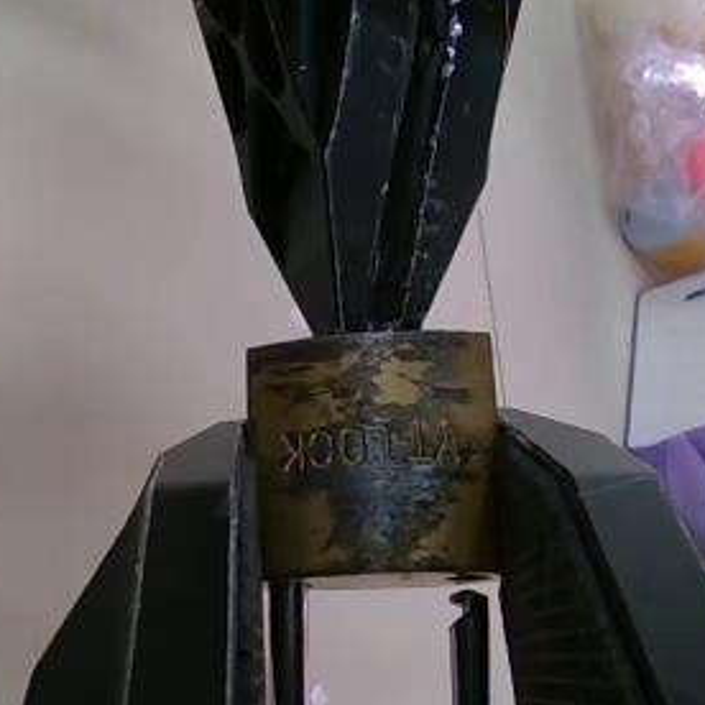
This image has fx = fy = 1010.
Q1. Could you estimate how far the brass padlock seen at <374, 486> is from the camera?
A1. approximately 8.9 centimetres

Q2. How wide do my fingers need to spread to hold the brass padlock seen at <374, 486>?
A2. approximately 2.1 centimetres

